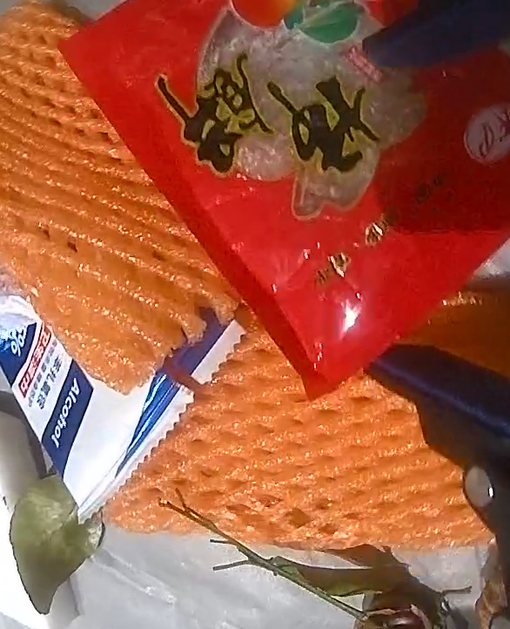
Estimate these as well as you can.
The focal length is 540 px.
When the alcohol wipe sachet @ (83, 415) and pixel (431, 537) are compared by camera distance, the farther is the alcohol wipe sachet @ (83, 415).
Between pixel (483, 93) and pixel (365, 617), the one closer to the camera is pixel (483, 93).
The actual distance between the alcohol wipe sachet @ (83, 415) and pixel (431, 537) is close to 9.9 cm.
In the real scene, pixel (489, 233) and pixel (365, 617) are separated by 11.4 cm, point to point.
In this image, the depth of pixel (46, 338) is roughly 16.5 cm.
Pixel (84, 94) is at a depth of 13.2 cm.
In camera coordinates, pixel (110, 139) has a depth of 13.0 cm.
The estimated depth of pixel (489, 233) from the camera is 11.0 cm.
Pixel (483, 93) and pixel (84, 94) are 10.3 cm apart.
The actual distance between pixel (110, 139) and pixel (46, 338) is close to 7.1 cm.
